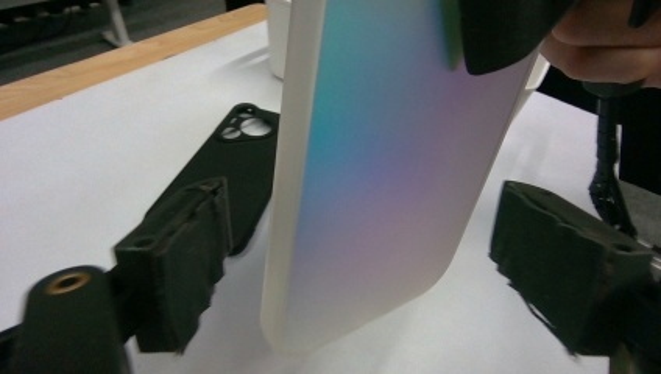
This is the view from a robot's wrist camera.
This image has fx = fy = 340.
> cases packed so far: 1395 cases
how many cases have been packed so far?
1395 cases have been packed so far.
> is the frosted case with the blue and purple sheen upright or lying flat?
it's being held upright.
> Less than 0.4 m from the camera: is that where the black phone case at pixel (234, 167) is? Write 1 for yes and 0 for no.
1
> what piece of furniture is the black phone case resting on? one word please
table
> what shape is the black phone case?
rectangle with rounded corners
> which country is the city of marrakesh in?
morocco
